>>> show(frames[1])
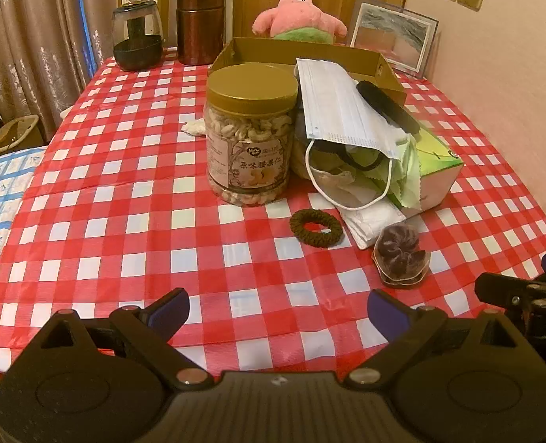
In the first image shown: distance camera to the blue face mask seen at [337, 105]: 11 inches
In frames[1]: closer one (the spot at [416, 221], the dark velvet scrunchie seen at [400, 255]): the dark velvet scrunchie seen at [400, 255]
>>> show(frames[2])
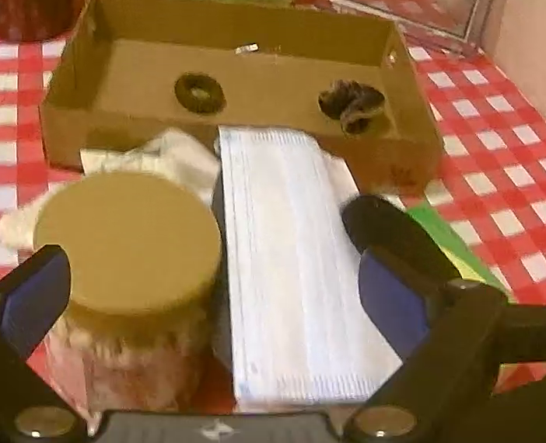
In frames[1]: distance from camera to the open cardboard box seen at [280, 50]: 23 inches
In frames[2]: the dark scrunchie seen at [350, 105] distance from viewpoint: 21 inches
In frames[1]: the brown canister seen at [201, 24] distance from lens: 21 inches
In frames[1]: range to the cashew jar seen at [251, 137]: 11 inches
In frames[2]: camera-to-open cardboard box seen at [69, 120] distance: 17 inches
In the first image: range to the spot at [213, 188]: 13 inches
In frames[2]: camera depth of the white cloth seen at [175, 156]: 15 inches
